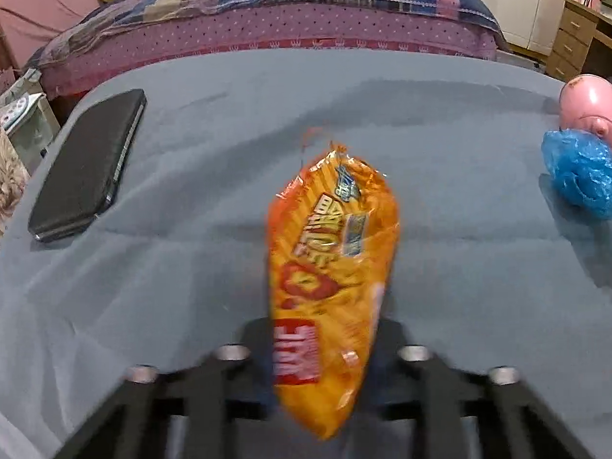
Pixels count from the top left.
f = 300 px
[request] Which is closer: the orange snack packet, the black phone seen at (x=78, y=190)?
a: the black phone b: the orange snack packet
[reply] b: the orange snack packet
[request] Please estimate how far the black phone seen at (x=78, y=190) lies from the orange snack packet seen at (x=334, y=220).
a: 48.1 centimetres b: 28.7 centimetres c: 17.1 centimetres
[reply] c: 17.1 centimetres
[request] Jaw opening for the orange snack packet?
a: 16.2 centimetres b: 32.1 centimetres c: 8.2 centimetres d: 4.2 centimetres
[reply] d: 4.2 centimetres
